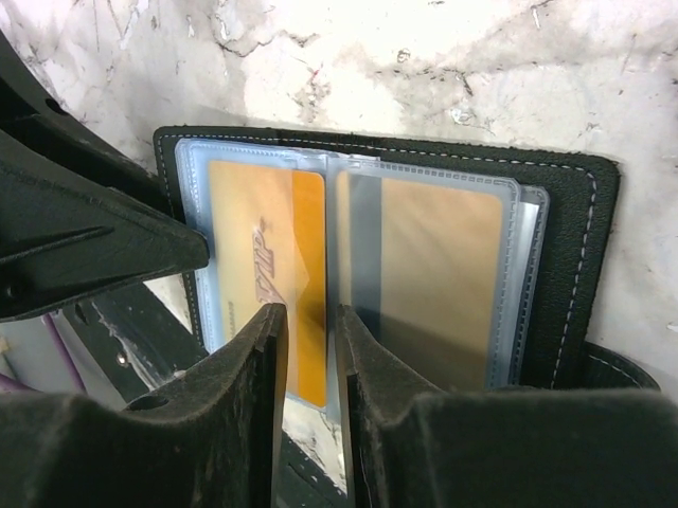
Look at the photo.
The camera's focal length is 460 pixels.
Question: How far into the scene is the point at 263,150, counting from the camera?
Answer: ~6.1 in

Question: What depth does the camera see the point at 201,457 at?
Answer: ~2.1 in

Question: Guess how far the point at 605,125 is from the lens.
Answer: ~3.7 in

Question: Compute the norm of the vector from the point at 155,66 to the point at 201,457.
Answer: ~7.9 in

